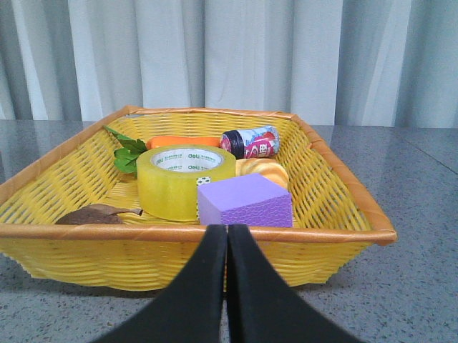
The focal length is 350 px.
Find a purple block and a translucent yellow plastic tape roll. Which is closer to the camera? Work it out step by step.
Purple block: at (247, 201), depth: about 25.8 cm
Translucent yellow plastic tape roll: at (178, 183), depth: about 33.9 cm
Depths: 25.8 < 33.9
Answer: purple block
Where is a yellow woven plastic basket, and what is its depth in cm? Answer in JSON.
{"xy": [336, 193], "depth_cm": 31.3}
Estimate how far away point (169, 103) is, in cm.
72.4
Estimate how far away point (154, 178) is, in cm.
34.8
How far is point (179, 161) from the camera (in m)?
0.427
